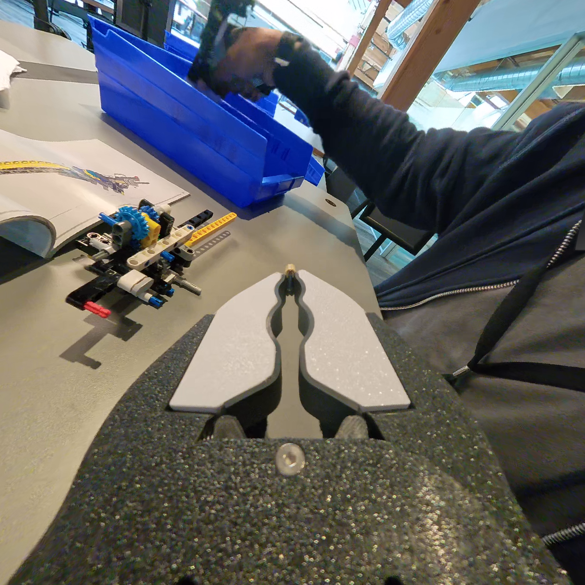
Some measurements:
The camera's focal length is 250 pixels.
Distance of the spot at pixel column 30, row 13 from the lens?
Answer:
approximately 3.117 m
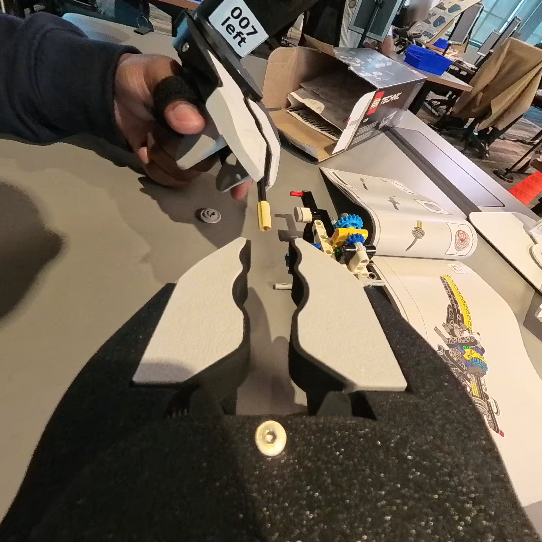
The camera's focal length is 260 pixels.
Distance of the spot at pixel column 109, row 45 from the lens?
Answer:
approximately 0.201 m
